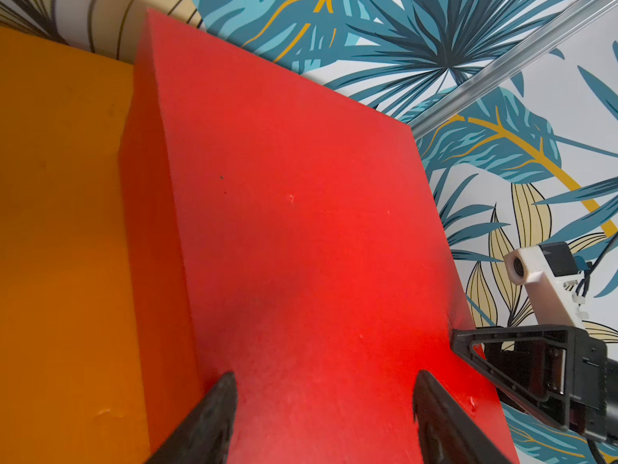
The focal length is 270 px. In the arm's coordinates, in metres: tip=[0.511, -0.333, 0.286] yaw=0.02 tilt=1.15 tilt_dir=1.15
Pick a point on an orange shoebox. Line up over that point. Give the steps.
Orange shoebox: pixel (26, 240)
Going straight down, the gripper lands at: (277, 382)
Offset right in the image ≈ -0.106 m
Offset up in the image ≈ 0.069 m
Image right, in the arm's axes = (cos(yaw), sin(yaw)) = (cos(0.02), sin(0.02)) = (1.000, 0.020)
Image up, in the arm's axes = (-sin(yaw), cos(yaw)) = (-0.020, 1.000)
Move = offset right × image right + offset up × image up = -0.106 × (1.000, 0.020) + 0.069 × (-0.020, 1.000) = (-0.107, 0.067) m
Goal = tip + move = (0.511, -0.333) + (-0.107, 0.067) = (0.404, -0.266) m
Length of the move = √((-0.107)² + 0.067²) = 0.126 m
Lined up to begin with (within 0.02 m)? 0.126 ≥ 0.02, so no
